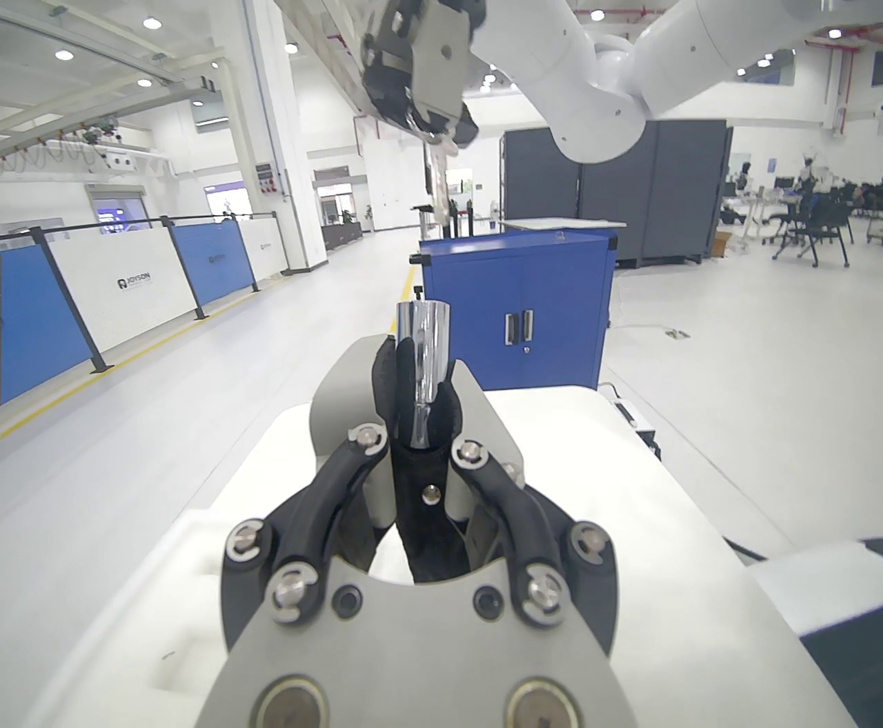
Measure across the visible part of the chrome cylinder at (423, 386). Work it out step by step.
Actual size: about 5.1 cm
Edges: (423, 300), (423, 449)
Size in pixels = 449 - 300 = 149 px
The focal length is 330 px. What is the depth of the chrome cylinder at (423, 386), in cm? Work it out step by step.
Distance = focal length * actual size / size in pixels = 330 * 5.1 / 149 = 11.3 cm
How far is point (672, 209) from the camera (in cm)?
368.1
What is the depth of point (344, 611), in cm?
6.0
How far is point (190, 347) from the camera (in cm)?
310.3
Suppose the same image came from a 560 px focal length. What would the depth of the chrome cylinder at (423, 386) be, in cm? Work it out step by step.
Distance = focal length * actual size / size in pixels = 560 * 5.1 / 149 = 19.2 cm
